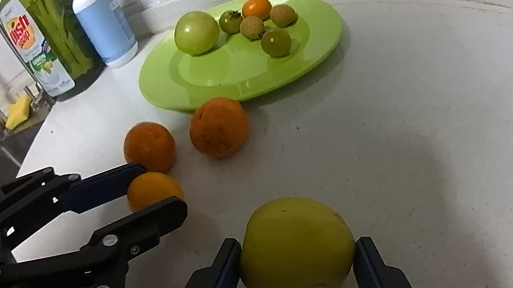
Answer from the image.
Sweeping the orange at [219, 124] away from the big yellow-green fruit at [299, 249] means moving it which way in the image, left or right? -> left
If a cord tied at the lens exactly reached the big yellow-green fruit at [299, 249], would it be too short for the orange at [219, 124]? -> yes
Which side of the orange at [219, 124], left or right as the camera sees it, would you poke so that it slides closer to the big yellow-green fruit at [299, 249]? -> left
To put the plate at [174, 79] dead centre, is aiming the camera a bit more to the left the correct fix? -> yes
